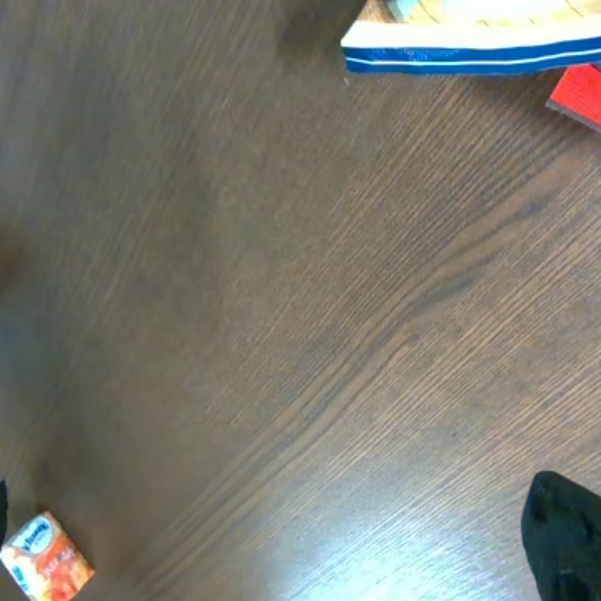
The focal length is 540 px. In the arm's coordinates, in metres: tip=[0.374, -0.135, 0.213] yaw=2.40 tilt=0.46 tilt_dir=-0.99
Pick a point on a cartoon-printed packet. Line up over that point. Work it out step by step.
Cartoon-printed packet: at (413, 35)
Going straight down, the gripper lands at: (445, 248)
Offset right in the image: about -0.010 m
Offset up in the image: about 0.092 m
Image right, in the arm's axes = (cos(yaw), sin(yaw)) = (cos(2.40), sin(2.40)) = (-0.737, 0.675)
Image up, in the arm's axes = (-sin(yaw), cos(yaw)) = (-0.675, -0.737)
Move = offset right * image right + offset up * image up = -0.010 * (-0.737, 0.675) + 0.092 * (-0.675, -0.737) = (-0.055, -0.075) m
Target = tip + move = (0.374, -0.135) + (-0.055, -0.075) = (0.319, -0.210) m
Length of the move = sqrt((-0.055)^2 + (-0.075)^2) = 0.093 m
Lined up before the move (within 0.02 m)? 0.093 >= 0.02, so no
